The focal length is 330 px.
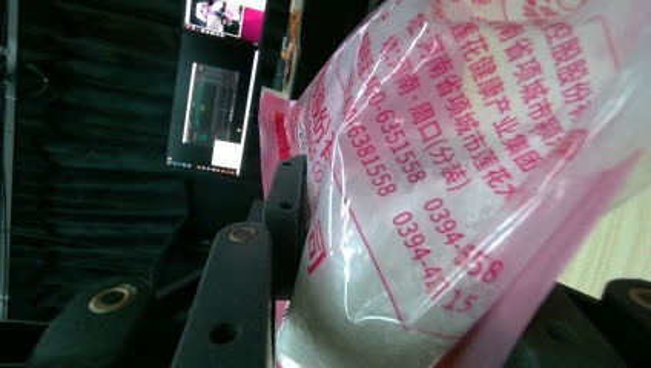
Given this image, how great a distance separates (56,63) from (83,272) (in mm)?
1329

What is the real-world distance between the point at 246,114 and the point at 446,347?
177.0 cm

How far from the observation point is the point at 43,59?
76.74 inches

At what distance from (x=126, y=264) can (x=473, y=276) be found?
2555 millimetres

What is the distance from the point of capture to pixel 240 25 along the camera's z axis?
1650 mm

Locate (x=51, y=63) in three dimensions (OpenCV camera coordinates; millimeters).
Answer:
(-1619, -715, 1952)

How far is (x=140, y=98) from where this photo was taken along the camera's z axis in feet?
6.554

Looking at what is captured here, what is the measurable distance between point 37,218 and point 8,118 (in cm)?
63.9

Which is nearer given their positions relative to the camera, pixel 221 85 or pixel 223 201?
pixel 221 85

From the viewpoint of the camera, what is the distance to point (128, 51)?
1.955m

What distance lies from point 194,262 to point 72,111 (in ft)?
4.221

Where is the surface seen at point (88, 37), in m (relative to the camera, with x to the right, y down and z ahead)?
(-1.390, -0.862, 1.934)

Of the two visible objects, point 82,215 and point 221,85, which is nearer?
point 221,85

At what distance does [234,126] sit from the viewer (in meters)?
1.744

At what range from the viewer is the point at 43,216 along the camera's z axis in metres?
2.149

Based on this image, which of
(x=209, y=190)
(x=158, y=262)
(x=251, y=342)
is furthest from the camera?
(x=209, y=190)

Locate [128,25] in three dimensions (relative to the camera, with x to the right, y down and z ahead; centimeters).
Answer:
(-114.8, -92.8, 192.2)

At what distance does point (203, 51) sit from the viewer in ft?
5.453

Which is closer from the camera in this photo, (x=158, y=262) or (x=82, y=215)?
(x=158, y=262)

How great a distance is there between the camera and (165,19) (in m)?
1.911

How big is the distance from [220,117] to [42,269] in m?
1.711

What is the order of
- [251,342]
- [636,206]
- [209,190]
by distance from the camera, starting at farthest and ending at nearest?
[209,190] → [636,206] → [251,342]

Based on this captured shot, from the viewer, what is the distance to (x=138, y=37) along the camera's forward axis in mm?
1939
